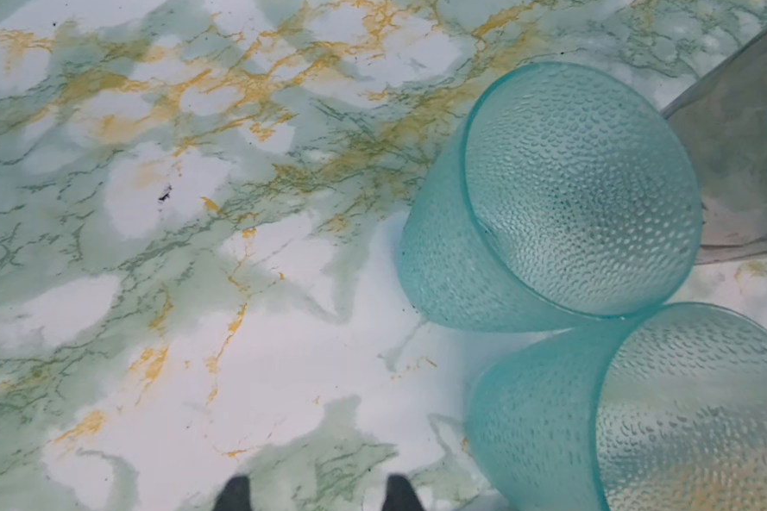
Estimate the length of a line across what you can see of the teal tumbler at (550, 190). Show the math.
Physical size ≈ 8.0 cm
Edges: (550, 62), (550, 329)
Size in the image = 329 - 62 = 267 px
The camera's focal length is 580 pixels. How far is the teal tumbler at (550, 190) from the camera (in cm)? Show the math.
Depth = focal length × physical size / size in the image = 580 × 8.0 / 267 = 17.4 cm
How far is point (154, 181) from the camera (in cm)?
27.7
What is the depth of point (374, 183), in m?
0.29
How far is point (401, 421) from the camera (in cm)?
26.1
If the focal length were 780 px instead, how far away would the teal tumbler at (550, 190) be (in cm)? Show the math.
Depth = focal length × physical size / size in the image = 780 × 8.0 / 267 = 23.4 cm
